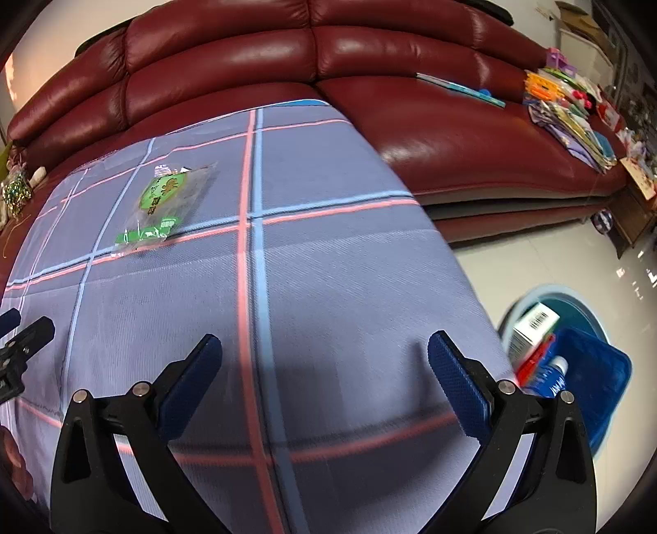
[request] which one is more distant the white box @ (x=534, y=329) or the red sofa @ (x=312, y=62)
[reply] red sofa
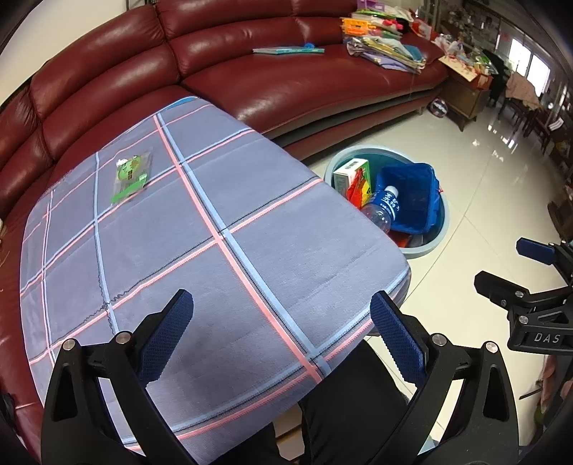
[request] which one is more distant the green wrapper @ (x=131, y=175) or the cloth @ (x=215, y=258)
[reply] green wrapper
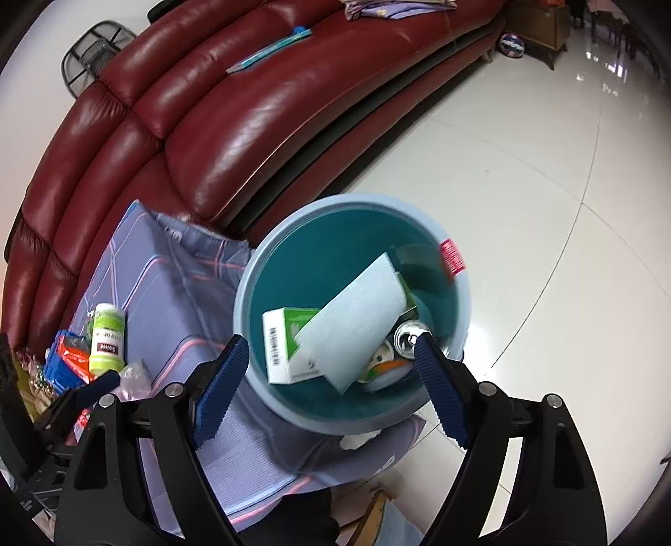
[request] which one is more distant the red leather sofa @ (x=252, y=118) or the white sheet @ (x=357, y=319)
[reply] red leather sofa
